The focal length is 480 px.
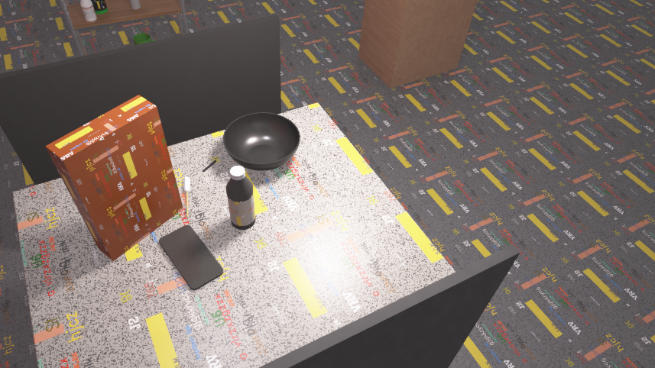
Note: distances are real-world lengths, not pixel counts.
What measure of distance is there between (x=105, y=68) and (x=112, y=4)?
130.9 cm

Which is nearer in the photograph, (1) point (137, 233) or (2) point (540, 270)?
(1) point (137, 233)

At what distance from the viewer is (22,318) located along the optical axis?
160.8 cm

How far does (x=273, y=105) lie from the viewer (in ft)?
5.760

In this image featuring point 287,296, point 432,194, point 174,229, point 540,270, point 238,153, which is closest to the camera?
point 287,296

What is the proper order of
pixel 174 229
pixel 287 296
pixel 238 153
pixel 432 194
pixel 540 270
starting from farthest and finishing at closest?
pixel 432 194, pixel 540 270, pixel 238 153, pixel 174 229, pixel 287 296

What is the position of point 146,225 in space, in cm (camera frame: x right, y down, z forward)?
(-39.9, 9.2, 105.5)

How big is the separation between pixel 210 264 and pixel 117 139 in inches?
12.81

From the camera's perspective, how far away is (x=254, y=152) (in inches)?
49.99

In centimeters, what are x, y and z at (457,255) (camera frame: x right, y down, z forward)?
(50.9, 28.0, 188.6)

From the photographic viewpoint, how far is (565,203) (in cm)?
210.5

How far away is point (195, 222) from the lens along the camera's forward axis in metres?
1.109

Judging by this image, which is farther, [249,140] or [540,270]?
[540,270]

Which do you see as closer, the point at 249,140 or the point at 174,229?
the point at 174,229

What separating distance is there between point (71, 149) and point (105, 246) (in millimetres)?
253

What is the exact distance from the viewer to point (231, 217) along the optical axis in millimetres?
1084

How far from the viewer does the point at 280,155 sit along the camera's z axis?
126.6 cm

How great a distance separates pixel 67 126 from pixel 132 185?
61.7 centimetres

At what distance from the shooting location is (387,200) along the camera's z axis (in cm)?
118.8

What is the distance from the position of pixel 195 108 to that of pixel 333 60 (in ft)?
4.357

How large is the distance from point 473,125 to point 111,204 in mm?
1915

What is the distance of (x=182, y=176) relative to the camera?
1202 mm

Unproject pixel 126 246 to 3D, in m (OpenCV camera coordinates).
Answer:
(-0.436, 0.137, 1.036)
